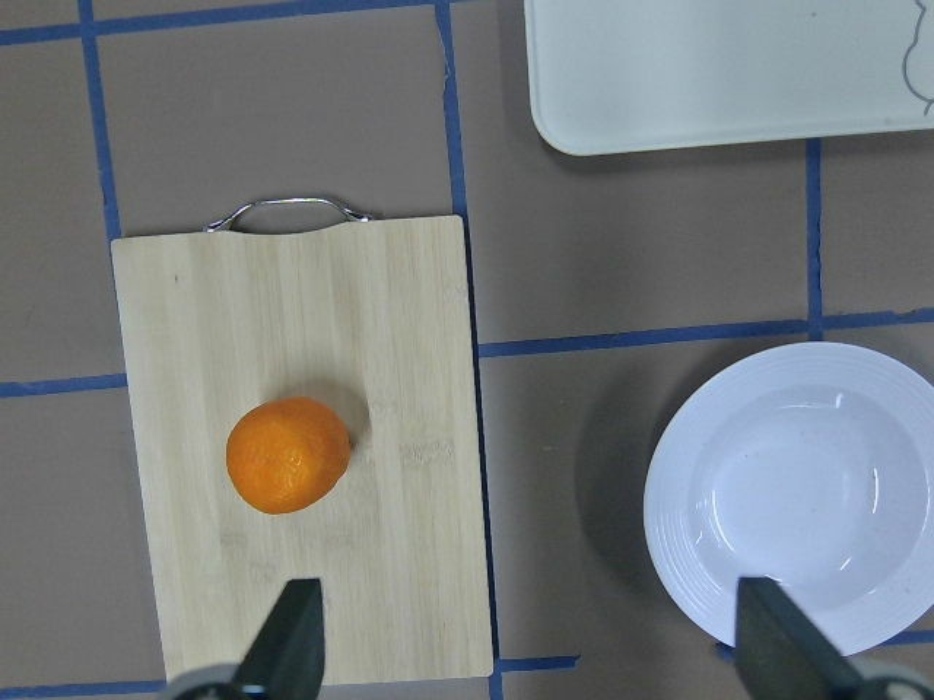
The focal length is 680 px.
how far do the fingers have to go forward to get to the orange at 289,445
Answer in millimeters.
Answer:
251
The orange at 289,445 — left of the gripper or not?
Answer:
Yes
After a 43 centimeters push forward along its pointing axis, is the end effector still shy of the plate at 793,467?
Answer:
No
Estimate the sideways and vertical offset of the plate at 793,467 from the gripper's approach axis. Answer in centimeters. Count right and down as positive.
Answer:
21.4, 6.0
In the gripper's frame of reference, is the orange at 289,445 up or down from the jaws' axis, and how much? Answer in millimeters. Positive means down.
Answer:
28
